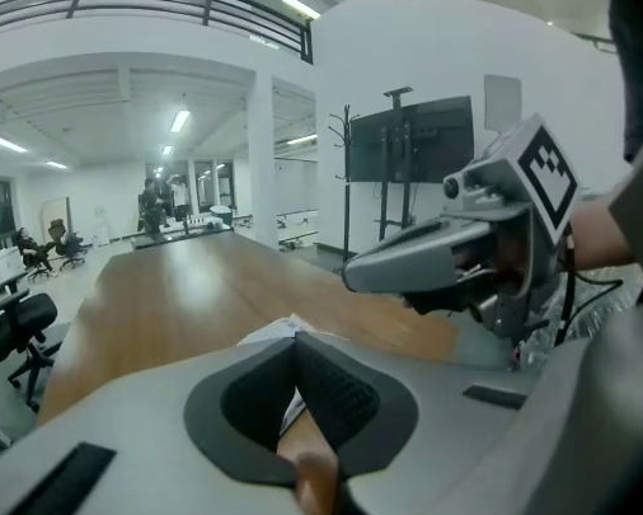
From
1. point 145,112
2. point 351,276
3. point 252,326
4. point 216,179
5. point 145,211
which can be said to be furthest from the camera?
point 216,179

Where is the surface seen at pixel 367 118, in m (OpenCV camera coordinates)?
(0.515, -1.397, 1.686)

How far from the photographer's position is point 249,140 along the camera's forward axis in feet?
6.417

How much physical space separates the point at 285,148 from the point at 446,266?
20.253 feet

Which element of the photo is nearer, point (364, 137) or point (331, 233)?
point (364, 137)

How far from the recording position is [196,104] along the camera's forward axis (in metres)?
2.293

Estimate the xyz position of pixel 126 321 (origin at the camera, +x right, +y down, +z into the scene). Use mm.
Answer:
(-370, 135, 254)

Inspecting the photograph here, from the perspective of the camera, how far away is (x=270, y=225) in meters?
2.277

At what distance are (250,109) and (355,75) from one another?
4.468 ft

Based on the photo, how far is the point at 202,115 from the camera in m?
2.703

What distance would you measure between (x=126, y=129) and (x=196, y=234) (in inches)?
134.03

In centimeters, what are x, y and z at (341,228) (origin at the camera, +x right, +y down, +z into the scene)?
(27.3, -39.7, 261.5)

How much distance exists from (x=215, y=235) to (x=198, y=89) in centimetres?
293.1

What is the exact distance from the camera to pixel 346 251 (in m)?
2.137

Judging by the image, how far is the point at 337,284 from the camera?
1.435ft

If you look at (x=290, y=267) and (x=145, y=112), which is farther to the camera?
(x=145, y=112)

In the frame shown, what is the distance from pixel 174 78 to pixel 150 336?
3207 millimetres

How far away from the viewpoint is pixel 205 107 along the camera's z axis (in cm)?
246.3

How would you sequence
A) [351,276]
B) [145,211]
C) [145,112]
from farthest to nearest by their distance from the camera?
[145,211]
[145,112]
[351,276]

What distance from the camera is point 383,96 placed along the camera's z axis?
66.42 inches

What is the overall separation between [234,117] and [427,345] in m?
4.487

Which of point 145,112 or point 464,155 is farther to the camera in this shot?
point 145,112

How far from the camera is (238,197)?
5.453 m
